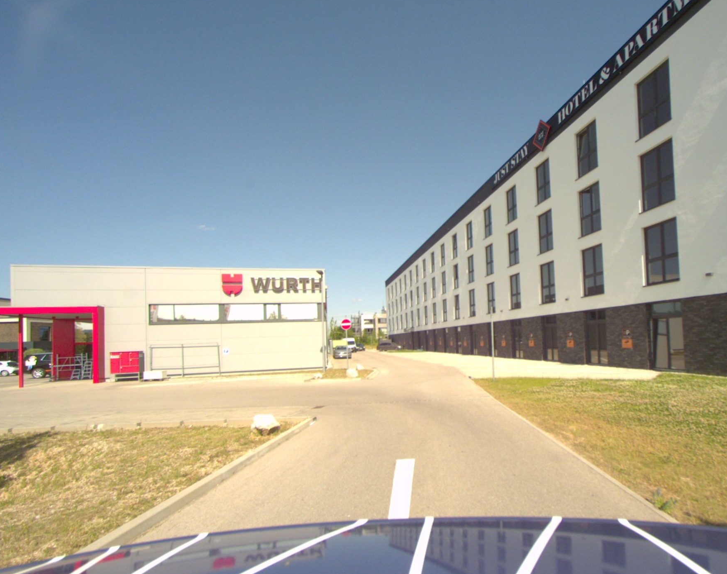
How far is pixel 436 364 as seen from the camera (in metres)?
25.6

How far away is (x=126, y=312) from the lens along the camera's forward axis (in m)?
24.7

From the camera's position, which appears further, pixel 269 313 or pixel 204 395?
pixel 269 313

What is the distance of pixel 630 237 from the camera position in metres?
15.2

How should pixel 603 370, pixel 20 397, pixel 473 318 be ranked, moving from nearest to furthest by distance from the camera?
pixel 603 370 < pixel 20 397 < pixel 473 318

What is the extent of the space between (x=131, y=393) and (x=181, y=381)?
145 inches

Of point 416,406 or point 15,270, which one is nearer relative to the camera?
point 416,406

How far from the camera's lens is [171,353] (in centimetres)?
2458

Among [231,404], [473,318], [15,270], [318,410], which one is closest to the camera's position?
[318,410]

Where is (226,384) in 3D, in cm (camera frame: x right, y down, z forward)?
(-665, 497, 2005)

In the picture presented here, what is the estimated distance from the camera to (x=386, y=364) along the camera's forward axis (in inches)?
1110

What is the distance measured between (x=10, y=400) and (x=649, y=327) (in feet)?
91.4

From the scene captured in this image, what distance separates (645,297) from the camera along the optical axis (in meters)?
14.2

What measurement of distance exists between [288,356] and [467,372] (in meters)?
12.0

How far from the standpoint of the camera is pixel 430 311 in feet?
160

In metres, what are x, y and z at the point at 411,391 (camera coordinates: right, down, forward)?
(1.81, 3.80, 13.25)

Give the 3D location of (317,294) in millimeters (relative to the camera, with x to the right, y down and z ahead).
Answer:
(-2742, 588, 25784)

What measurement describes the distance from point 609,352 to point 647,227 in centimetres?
594

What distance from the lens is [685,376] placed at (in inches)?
457

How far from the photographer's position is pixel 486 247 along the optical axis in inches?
1224

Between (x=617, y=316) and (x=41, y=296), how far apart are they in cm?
3048

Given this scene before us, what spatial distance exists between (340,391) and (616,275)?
44.3 ft

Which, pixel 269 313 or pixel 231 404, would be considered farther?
pixel 269 313
